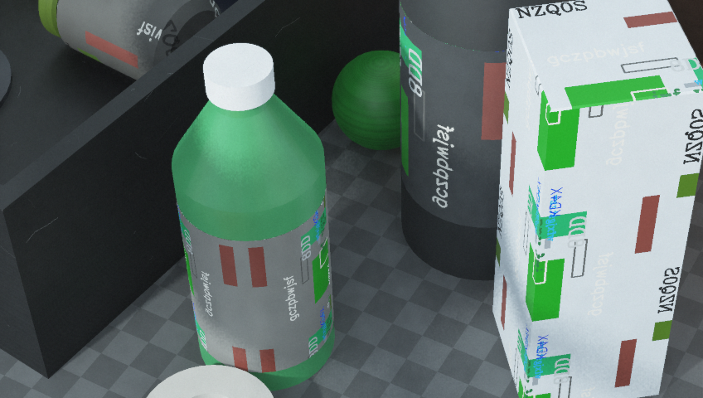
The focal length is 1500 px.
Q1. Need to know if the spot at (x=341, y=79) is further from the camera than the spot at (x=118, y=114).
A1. Yes

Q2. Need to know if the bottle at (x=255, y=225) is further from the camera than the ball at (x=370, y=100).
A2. No

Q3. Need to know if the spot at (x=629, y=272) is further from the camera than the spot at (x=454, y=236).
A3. No

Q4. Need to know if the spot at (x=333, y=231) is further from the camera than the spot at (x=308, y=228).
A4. Yes

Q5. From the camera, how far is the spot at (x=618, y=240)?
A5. I'd estimate 65 cm.

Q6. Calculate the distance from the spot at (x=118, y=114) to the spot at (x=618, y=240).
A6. Roughly 24 cm in a straight line.

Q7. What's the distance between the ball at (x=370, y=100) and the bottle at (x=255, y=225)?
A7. Somewhere around 19 cm.

